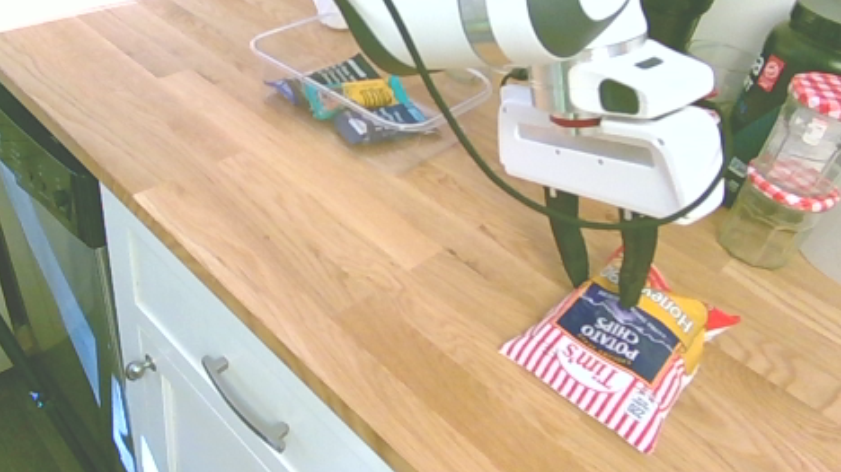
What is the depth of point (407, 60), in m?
0.485
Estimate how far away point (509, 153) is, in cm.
62.2
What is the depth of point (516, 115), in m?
0.595
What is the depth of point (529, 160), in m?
0.600
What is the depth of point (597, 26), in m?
0.415
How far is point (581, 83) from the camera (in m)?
0.489
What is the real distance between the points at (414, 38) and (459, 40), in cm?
3.4
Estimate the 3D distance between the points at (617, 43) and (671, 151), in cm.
8.3
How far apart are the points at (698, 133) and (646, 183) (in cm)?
5.1
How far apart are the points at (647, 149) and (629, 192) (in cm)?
3.9
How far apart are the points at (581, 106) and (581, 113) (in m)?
0.021
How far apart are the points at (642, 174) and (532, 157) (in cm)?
11.3
